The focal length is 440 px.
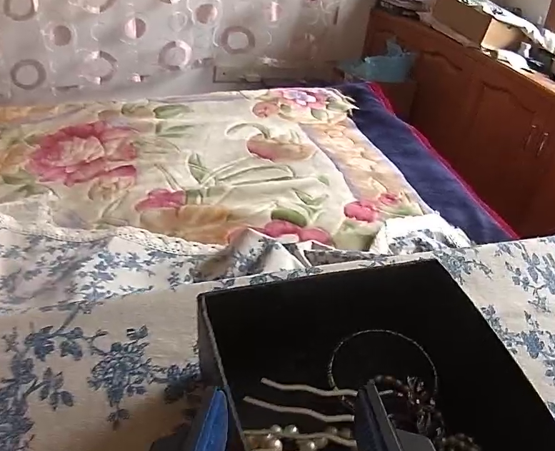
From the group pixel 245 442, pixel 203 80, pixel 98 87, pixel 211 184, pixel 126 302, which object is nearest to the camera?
pixel 245 442

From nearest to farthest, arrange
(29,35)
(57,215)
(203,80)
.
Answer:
1. (57,215)
2. (29,35)
3. (203,80)

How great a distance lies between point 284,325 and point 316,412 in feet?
0.150

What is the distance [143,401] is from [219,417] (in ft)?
0.394

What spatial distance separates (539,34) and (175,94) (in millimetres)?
1602

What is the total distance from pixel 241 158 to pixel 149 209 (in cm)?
28.4

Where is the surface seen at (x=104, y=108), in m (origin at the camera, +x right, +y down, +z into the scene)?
(-0.473, -0.333, 1.122)

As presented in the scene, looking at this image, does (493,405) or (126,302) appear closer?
(493,405)

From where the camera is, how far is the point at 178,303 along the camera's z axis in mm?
251

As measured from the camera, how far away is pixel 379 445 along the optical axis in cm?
8.1

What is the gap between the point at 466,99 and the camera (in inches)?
61.48

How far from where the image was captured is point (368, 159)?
1.071m

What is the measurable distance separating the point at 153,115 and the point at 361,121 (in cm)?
58.3

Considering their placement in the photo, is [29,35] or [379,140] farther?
[29,35]

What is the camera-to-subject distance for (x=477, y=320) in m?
0.193

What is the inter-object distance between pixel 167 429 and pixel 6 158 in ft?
3.218

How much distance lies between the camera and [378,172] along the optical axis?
40.36 inches

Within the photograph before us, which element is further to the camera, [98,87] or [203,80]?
[203,80]

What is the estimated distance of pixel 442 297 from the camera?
8.49 inches

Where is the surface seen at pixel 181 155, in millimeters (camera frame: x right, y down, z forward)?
(-220, -164, 985)

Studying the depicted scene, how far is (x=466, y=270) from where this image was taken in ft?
1.016

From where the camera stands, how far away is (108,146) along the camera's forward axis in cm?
98.0

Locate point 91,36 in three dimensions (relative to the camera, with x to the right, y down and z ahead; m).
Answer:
(-0.783, -0.828, 1.630)
